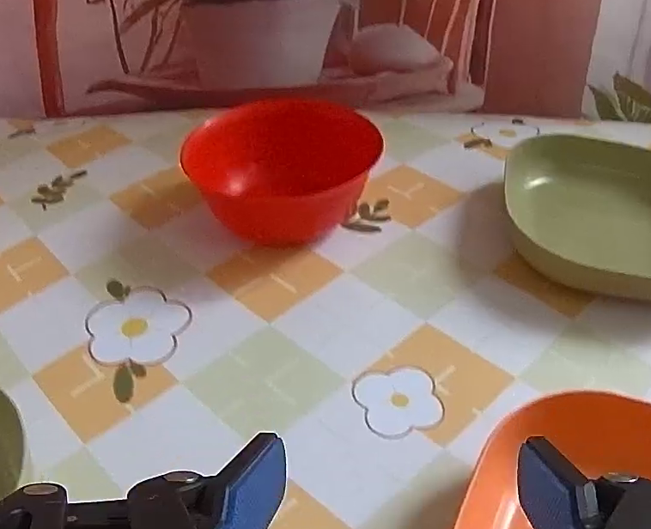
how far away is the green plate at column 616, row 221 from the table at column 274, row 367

24.3 centimeters.

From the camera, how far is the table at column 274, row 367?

30.9 centimeters.

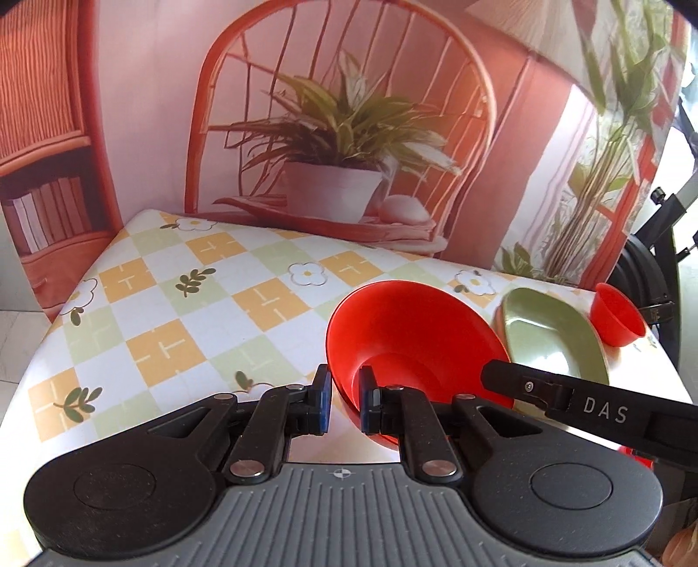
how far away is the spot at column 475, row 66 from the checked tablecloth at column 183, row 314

45.5 centimeters.

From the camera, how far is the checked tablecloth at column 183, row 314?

27.8 centimeters.

